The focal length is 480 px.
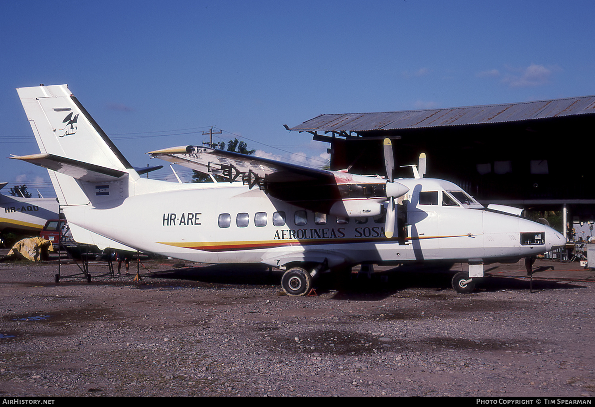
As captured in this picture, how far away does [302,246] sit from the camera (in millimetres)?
13789

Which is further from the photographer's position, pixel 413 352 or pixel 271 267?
pixel 271 267

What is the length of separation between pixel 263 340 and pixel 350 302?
169 inches

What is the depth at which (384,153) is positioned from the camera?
41.9 feet

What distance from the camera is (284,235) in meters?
13.9

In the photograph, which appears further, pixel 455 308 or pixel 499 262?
pixel 499 262

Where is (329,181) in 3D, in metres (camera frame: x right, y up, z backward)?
(0.83, 0.57, -12.45)

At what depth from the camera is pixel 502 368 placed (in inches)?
248

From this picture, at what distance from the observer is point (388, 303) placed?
11656mm

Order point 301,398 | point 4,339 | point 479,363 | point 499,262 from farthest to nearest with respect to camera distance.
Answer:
point 499,262, point 4,339, point 479,363, point 301,398

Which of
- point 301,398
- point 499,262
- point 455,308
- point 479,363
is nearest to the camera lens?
point 301,398

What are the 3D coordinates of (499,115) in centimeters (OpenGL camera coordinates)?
(1039, 453, -2489)

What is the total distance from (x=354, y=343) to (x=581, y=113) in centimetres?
1878

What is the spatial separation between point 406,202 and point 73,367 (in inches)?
361

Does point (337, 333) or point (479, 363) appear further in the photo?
point (337, 333)

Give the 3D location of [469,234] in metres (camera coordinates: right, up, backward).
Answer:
(4.49, -0.80, -12.60)

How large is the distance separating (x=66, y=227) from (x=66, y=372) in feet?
64.2

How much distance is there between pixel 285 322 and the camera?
9.66 m

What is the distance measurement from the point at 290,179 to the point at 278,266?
273 cm

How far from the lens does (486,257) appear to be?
41.5ft

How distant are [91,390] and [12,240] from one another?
36314mm

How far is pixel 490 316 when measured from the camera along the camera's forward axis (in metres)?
9.69

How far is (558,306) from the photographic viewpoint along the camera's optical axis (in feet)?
35.3
